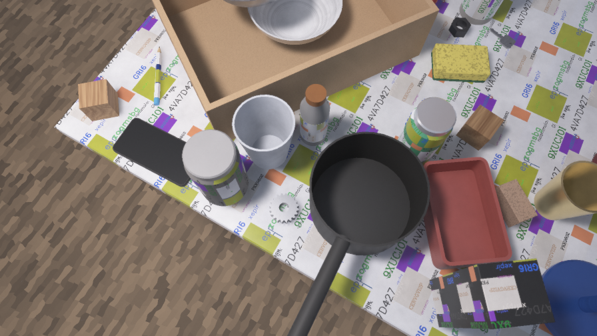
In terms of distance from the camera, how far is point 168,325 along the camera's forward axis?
1.315 m

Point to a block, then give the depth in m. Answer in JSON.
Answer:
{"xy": [98, 100], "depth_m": 0.692}

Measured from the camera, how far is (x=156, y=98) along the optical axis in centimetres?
73.5

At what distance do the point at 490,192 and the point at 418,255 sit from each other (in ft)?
0.479

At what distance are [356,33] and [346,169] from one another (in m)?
0.275

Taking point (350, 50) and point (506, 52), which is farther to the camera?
point (506, 52)

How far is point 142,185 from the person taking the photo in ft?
4.837

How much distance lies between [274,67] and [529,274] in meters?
0.521

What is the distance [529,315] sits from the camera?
0.447 m

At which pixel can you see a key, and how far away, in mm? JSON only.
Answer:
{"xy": [504, 39], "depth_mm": 785}

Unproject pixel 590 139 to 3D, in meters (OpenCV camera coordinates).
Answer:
(0.501, -0.049, 0.718)

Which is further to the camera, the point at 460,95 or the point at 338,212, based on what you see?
the point at 460,95

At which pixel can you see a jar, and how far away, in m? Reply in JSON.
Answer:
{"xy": [216, 167], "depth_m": 0.556}

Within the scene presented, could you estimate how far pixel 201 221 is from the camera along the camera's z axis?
143.0 centimetres

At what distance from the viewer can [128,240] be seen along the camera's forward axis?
4.619ft

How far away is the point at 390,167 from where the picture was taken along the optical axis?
2.271 ft

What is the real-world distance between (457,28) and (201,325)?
1.104m

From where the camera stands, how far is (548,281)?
24.52 inches

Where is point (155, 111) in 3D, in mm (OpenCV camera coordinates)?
(-252, -100, 738)

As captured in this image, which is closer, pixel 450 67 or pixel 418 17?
pixel 418 17

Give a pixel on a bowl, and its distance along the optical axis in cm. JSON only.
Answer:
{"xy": [296, 19], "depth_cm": 79.7}
